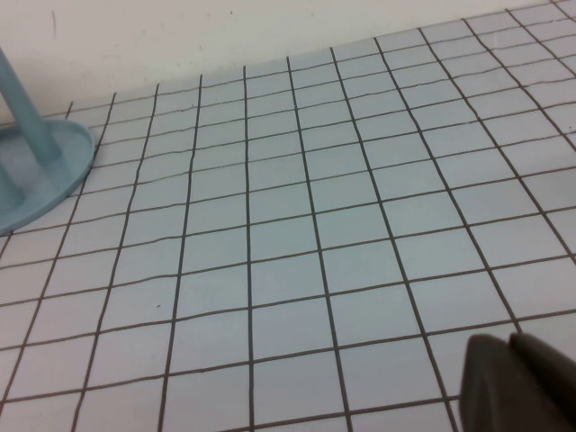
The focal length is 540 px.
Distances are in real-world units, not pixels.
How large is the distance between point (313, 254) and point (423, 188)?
9.1cm

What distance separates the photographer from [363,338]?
11.11 inches

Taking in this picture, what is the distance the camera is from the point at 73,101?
0.53 m

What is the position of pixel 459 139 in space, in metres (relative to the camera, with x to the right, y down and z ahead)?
(0.130, -0.060, 0.396)

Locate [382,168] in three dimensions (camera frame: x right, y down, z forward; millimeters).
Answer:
(72, -38, 384)

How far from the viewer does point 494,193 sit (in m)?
0.35

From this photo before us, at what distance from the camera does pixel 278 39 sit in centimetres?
52.7

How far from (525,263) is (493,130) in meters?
0.13

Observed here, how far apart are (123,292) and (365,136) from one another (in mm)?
212

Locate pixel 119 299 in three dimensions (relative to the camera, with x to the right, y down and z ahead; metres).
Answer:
(-0.097, 0.046, 0.329)

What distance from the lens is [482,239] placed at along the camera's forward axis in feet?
1.05

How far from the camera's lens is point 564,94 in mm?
418

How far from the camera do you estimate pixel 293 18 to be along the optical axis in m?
0.52

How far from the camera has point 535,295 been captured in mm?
287

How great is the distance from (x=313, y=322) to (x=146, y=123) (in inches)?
10.65

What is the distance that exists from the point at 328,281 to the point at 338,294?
0.47 inches

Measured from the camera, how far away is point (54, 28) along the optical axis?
49.3cm

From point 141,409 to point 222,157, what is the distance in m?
0.21

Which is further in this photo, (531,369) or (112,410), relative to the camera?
(112,410)

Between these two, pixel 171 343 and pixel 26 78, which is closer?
pixel 171 343

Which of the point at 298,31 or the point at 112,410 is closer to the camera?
the point at 112,410

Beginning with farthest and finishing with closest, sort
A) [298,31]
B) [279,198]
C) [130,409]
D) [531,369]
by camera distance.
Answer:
1. [298,31]
2. [279,198]
3. [130,409]
4. [531,369]

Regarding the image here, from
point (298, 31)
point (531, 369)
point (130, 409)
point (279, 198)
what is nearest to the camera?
point (531, 369)
